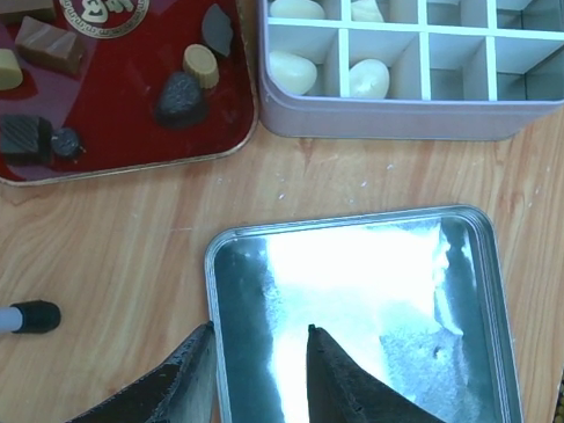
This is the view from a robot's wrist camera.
The red tray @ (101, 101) is on the left or the right of the end effector?
Answer:
left
How far ahead of the fingertips is the red tray, measured along the gripper's pointing direction, in centimeters? No need to be exact.
Answer:
20 cm
